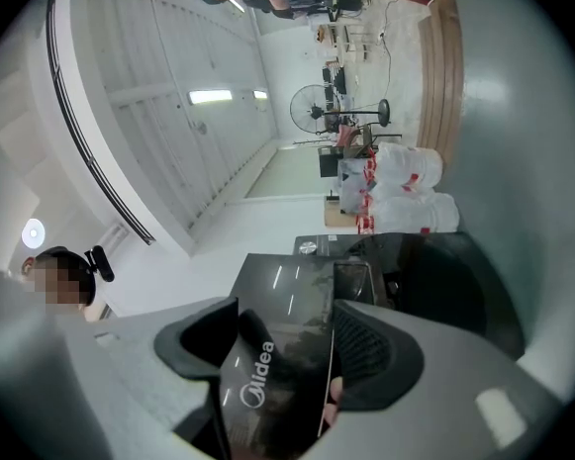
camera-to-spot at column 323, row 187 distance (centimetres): 266
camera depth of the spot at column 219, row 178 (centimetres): 261
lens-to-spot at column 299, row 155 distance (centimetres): 424
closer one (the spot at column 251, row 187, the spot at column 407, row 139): spot at column 407, row 139
